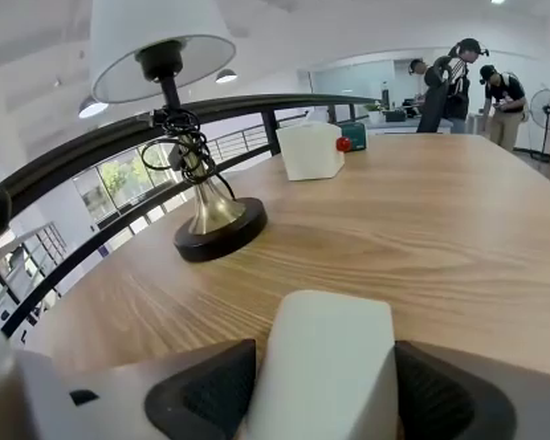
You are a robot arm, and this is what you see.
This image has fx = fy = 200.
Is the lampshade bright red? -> No, it's white.
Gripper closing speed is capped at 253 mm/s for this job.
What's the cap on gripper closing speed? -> The gripper closing speed is capped at 253 mm/s.
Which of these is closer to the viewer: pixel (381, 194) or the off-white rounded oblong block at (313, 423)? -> The off-white rounded oblong block at (313, 423).
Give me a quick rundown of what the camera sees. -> A gripper with black fingers is holding a white block-shaped object above a wood-grain tabletop. A table lamp with a cord wrapped around it stands on the left, with a white object and a small green and red item further back. A few people in caps are in the background of a bright indoor space.
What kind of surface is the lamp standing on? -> A wood-grain tabletop.
